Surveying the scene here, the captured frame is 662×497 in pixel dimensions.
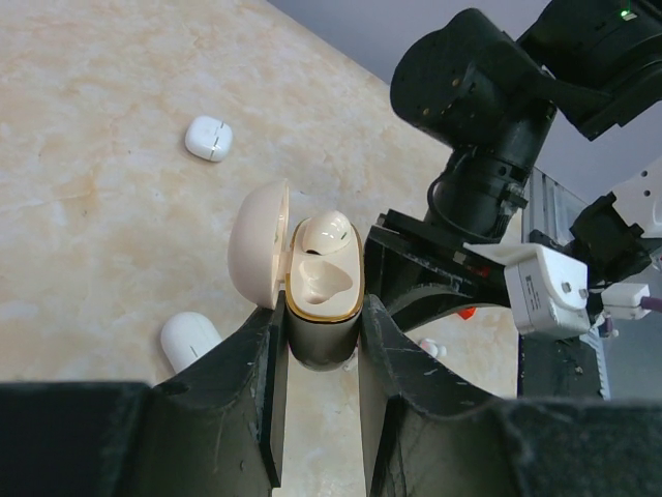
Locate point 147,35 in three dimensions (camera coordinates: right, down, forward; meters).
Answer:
(-0.226, -0.261, 0.540)

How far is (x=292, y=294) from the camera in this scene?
12.0cm

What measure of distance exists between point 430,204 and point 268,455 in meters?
0.266

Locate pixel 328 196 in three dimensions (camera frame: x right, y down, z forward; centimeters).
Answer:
(-0.3, -6.0, 51.9)

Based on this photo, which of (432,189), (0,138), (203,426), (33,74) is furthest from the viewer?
(33,74)

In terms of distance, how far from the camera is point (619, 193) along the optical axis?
50.8 centimetres

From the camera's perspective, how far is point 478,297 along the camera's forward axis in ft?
1.063

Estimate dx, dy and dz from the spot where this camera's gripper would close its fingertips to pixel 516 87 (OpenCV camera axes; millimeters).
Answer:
(115, -116, 120)

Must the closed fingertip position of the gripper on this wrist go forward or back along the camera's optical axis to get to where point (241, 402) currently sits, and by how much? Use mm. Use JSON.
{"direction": "back", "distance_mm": 84}

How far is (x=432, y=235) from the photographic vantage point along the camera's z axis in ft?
1.008

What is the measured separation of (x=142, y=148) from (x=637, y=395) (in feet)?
2.120

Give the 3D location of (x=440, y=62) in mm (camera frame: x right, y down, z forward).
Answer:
(63, -107, 258)

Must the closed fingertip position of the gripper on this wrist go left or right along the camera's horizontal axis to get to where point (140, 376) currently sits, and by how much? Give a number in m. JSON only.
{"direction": "left", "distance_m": 0.129}

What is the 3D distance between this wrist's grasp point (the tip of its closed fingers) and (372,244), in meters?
0.212

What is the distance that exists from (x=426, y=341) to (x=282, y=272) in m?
0.348

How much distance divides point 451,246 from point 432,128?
0.077m

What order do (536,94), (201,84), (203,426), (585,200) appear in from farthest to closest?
1. (585,200)
2. (201,84)
3. (536,94)
4. (203,426)

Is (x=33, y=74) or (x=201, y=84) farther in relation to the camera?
(x=201, y=84)

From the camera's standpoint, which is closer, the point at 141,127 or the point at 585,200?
the point at 141,127

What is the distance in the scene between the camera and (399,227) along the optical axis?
0.333 meters

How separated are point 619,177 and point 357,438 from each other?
0.737 metres

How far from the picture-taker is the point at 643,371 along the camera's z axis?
60.2cm

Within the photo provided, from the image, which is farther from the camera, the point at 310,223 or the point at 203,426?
the point at 310,223

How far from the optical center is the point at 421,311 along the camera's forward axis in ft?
1.181

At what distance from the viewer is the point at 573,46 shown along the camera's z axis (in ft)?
0.890

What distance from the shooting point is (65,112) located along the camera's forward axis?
411mm

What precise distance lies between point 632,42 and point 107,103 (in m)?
0.439
